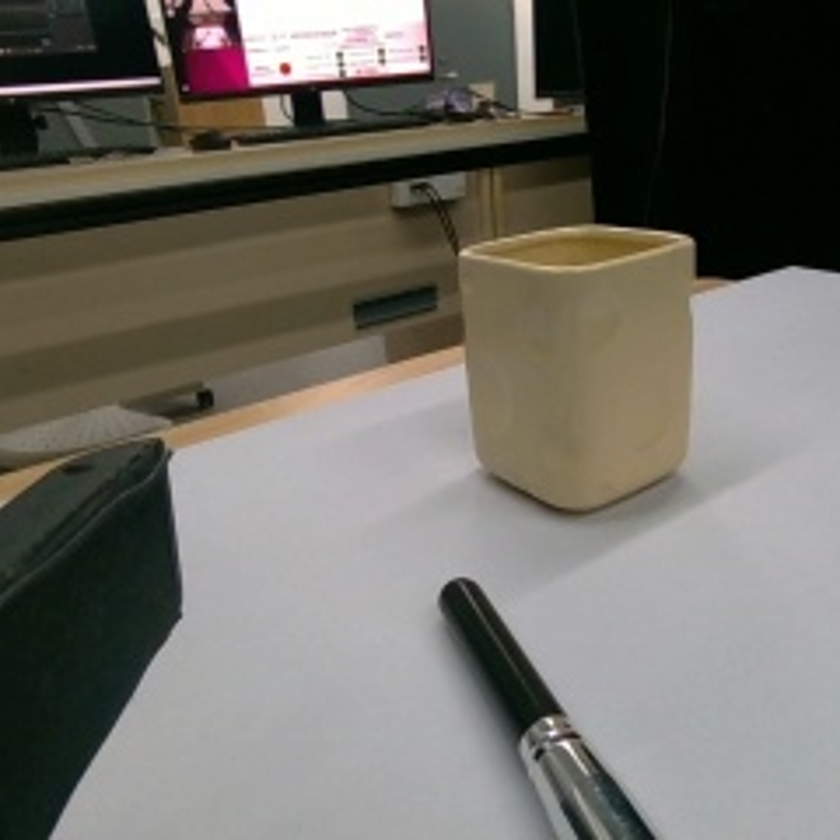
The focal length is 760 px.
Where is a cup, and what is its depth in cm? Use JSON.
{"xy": [579, 320], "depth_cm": 29.5}
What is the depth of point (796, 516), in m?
0.318
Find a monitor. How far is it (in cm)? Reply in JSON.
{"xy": [257, 47], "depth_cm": 171.5}
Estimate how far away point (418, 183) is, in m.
1.603
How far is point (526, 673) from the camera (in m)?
0.225
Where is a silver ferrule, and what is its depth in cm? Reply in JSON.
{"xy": [589, 806], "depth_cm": 17.9}
